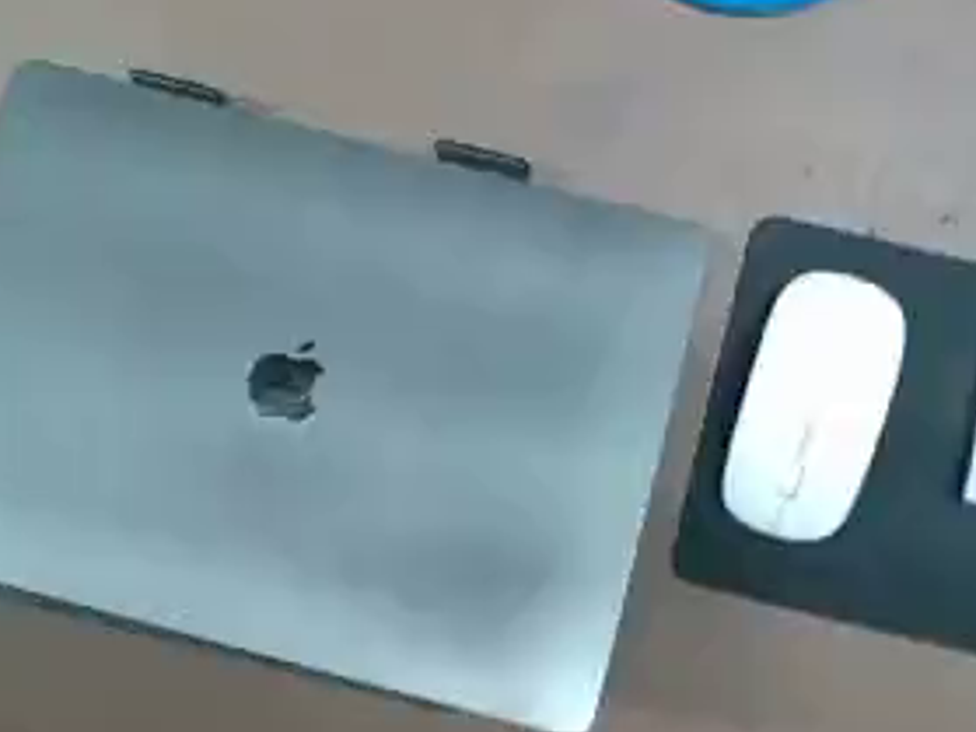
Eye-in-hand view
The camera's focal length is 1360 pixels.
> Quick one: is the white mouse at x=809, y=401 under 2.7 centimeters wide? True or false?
False.
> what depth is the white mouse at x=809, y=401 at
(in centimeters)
Looks like 55.2 centimeters.
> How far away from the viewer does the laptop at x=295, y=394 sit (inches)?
Approximately 21.2 inches.
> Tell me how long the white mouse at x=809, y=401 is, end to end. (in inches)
I'd say 4.4 inches.
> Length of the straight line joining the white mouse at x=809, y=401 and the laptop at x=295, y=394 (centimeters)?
approx 20.7 centimeters
